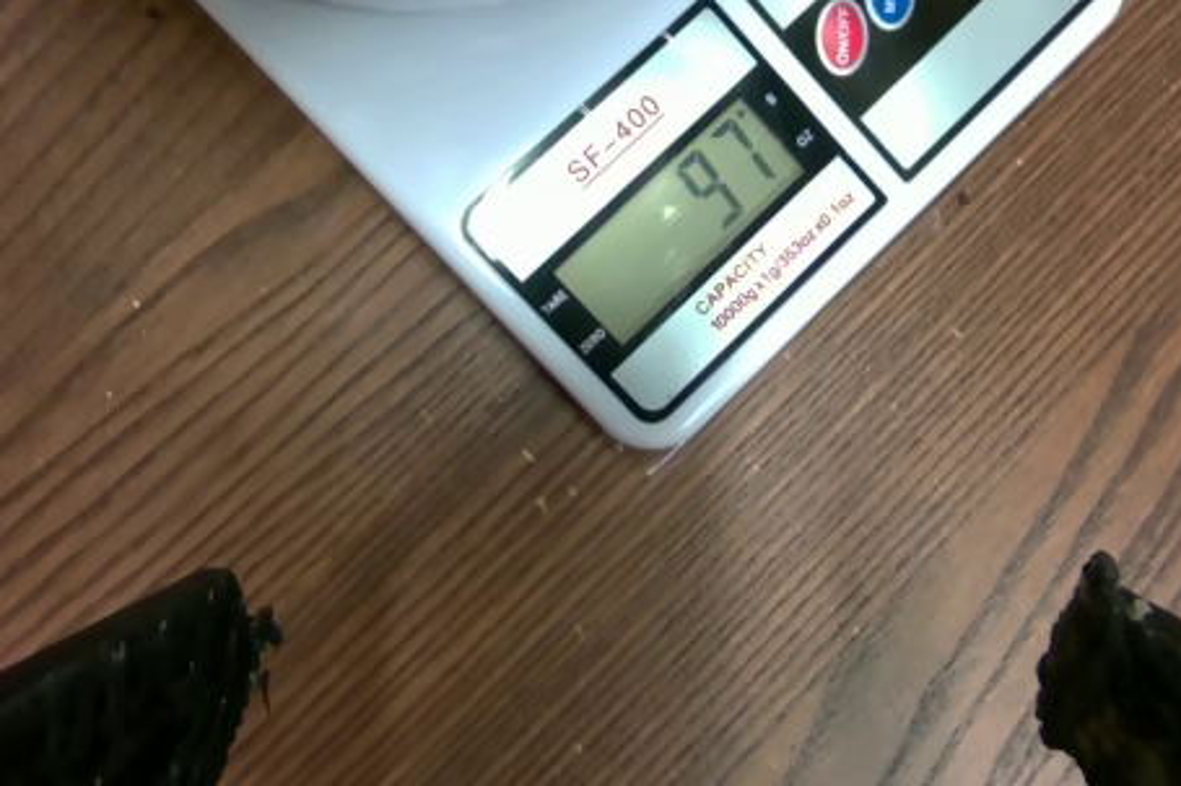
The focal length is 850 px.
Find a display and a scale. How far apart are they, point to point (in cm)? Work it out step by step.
Display: pixel (720, 185), depth ≈ 16.8 cm
Scale: pixel (660, 84), depth ≈ 16.6 cm
Gap across the image ≈ 2.3 cm
Depth gap = 16.8 - 16.6 = 0.2 cm
Straight-line distance = sqrt(gap across the image^2 + depth gap^2) = sqrt(2.3^2 + 0.2^2) = 2.3 cm
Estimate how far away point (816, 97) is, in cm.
17.1
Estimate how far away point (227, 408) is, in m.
0.174
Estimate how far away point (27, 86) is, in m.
0.176
